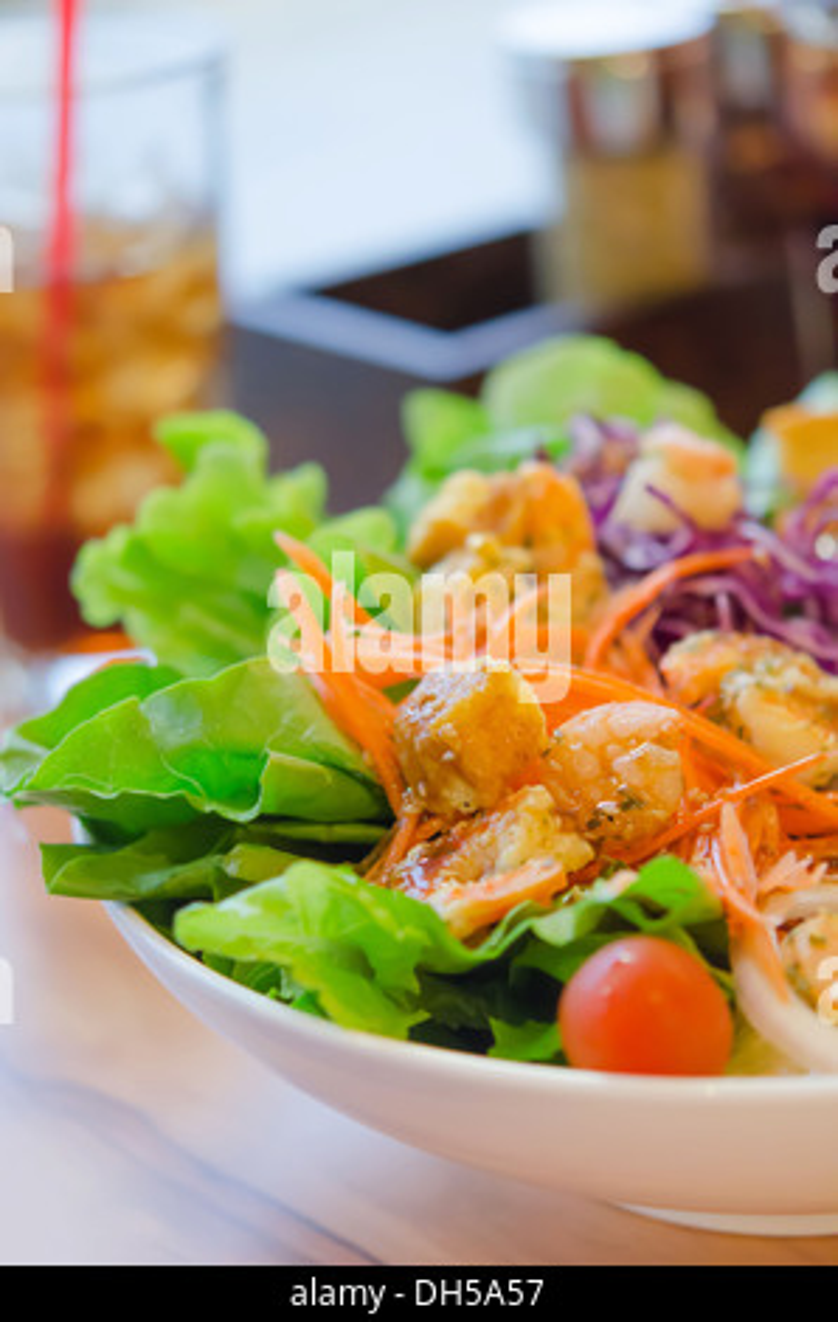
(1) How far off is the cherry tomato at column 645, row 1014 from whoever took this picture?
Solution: 43.9 centimeters
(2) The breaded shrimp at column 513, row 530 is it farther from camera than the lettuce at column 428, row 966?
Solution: yes
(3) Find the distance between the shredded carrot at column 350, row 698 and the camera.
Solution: 51.4 centimeters
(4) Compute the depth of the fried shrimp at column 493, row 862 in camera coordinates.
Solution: 47.9 centimeters
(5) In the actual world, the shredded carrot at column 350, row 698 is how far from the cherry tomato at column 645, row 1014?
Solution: 10.0 centimeters
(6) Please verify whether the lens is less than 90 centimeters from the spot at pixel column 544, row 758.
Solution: yes
